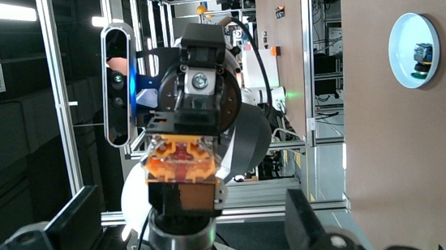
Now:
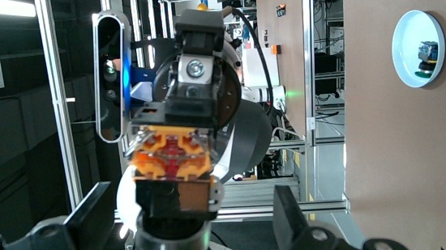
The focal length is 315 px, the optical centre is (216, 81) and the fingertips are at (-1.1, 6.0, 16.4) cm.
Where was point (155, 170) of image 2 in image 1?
[166, 173]
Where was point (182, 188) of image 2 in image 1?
[191, 189]
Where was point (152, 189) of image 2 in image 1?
[163, 190]
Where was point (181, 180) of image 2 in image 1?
[189, 181]
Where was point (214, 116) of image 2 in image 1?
[218, 125]
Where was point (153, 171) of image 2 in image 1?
[165, 175]
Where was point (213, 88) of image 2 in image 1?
[216, 98]
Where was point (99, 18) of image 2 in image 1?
[107, 30]
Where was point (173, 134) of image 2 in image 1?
[182, 142]
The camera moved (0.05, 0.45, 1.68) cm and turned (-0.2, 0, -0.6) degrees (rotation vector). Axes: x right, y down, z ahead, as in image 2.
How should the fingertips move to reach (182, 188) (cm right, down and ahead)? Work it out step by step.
Match in image 1: (191, 189)
Lens distortion: small
Corrected for the turn = (191, 189) rotated by (0.2, 0, 0.6) degrees = (190, 188)
Shift in x = 190 - 182 = 8 px, too small to triangulate
Estimated depth ≈ 17.8 cm
Right of the camera = (x - centre x) * depth / focal length = (182 - 216) * 17.8 / 315 = -1.9 cm
Down from the camera = (y - centre y) * depth / focal length = (188 - 81) * 17.8 / 315 = 6.0 cm
From the fingertips = (right, down, depth) - fingertips = (-1.9, 6.0, 17.8) - (-1.1, 6.0, 16.4) = (-0.8, 0.0, 1.4) cm
Between the fingers? maybe
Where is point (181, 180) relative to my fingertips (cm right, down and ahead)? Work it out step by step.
Match in image 1: (189, 181)
Lens distortion: small
Corrected for the turn = (189, 181) rotated by (0.2, 0, 0.6) degrees = (188, 180)
Shift in x = 188 - 181 = 7 px, too small to triangulate
Estimated depth ≈ 17.6 cm
Right of the camera = (x - centre x) * depth / focal length = (181 - 216) * 17.6 / 315 = -2.0 cm
Down from the camera = (y - centre y) * depth / focal length = (180 - 81) * 17.6 / 315 = 5.5 cm
From the fingertips = (right, down, depth) - fingertips = (-2.0, 5.5, 17.6) - (-1.1, 6.0, 16.4) = (-0.9, -0.5, 1.2) cm
Between the fingers? maybe
